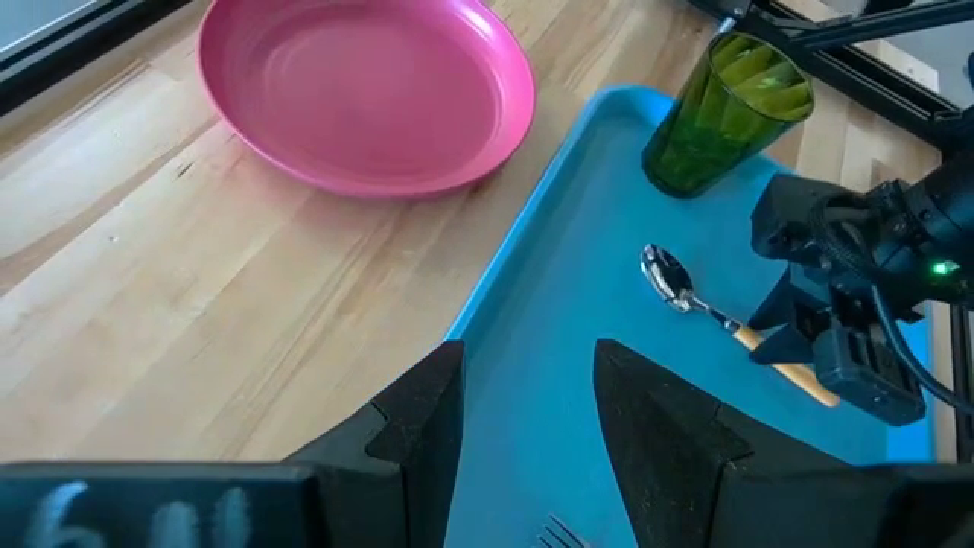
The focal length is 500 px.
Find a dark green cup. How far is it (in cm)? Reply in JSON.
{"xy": [769, 101], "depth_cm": 38.1}
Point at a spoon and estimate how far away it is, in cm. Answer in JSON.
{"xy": [664, 271], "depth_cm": 38.6}
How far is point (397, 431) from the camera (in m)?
0.066
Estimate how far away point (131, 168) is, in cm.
32.1
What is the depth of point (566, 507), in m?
0.298
